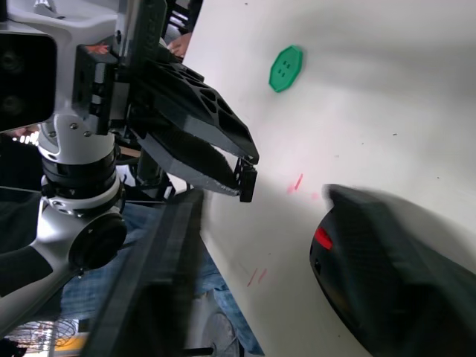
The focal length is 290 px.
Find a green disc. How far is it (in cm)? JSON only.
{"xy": [283, 68], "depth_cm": 28.6}
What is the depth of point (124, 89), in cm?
13.5
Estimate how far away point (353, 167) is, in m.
0.199
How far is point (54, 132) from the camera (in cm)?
21.6
